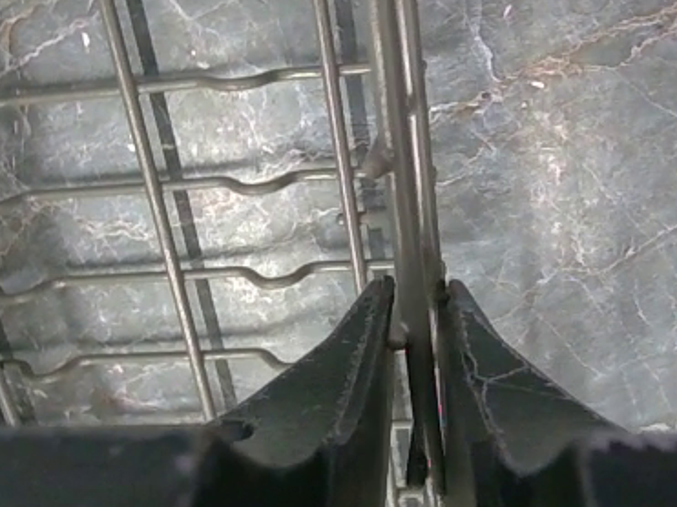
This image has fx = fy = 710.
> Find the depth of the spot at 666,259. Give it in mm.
It's roughly 206 mm from the lens.
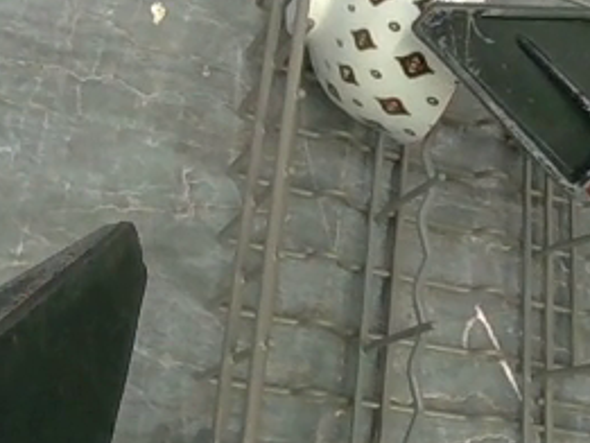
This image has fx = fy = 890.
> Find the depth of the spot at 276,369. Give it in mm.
It's roughly 376 mm from the lens.
